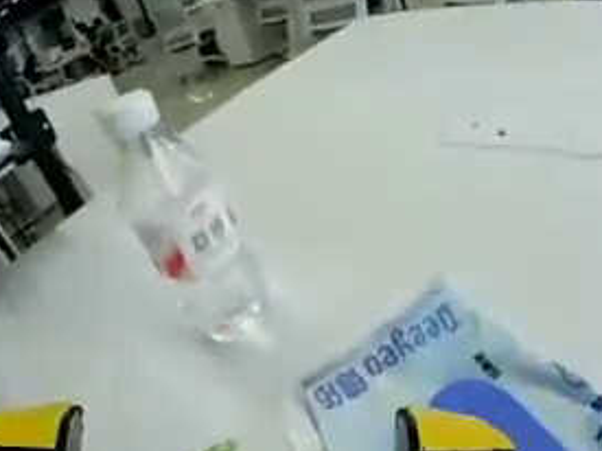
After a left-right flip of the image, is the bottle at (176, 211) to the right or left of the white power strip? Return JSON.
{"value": "right"}
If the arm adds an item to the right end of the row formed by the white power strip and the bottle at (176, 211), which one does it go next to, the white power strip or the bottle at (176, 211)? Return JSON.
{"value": "the white power strip"}
